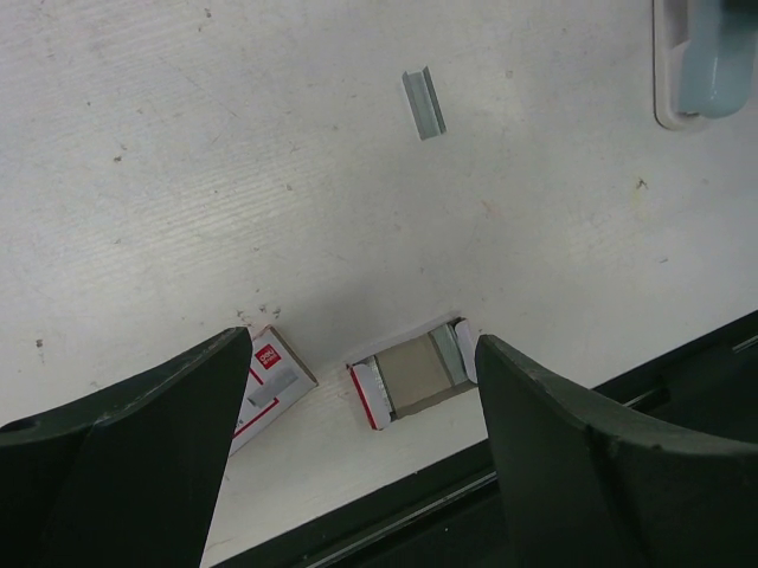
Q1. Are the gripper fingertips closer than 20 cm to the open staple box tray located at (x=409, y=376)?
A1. Yes

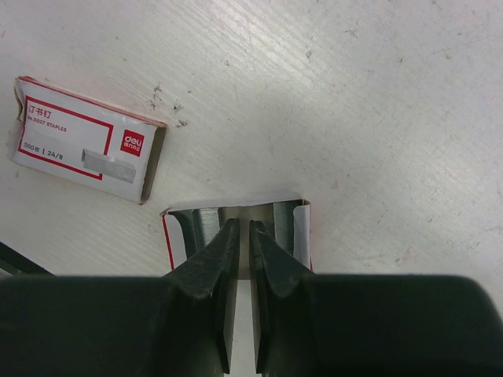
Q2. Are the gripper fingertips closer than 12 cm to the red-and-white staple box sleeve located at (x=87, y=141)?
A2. Yes

